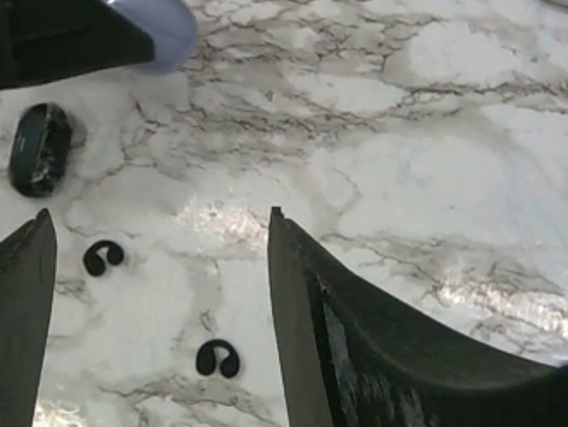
Prompt: which is deeper the point at (450,112) or the point at (439,343)
Response: point at (450,112)

Prompt: how far between the point at (143,355) and the point at (222,188)
(in cm) Digits only.
Response: 11.7

Prompt: At what distance from the camera does the point at (45,178) appear? (in cm) Digits only.
Response: 43.2

Prompt: Which one is farther, camera-wise: the point at (329,343) or the point at (222,188)?
Response: point at (222,188)

Prompt: Of the point at (143,355) and the point at (426,396), which is a longer way from the camera?
Response: point at (143,355)

